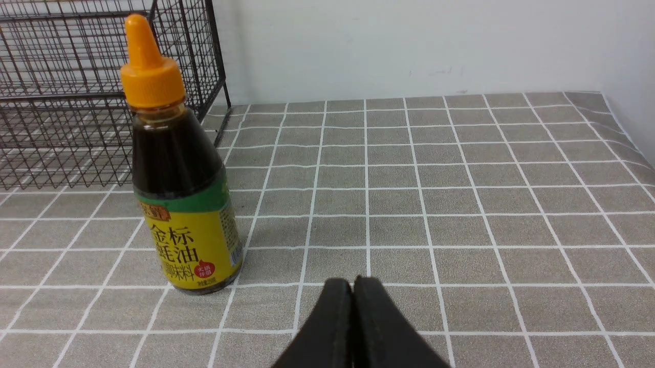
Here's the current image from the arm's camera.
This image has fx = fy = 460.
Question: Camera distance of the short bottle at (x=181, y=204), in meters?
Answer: 0.281 m

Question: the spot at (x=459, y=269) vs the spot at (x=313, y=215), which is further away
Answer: The spot at (x=313, y=215)

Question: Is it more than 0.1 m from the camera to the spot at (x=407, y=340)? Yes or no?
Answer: No

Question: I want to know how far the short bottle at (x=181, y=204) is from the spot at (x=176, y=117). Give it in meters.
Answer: 0.052 m

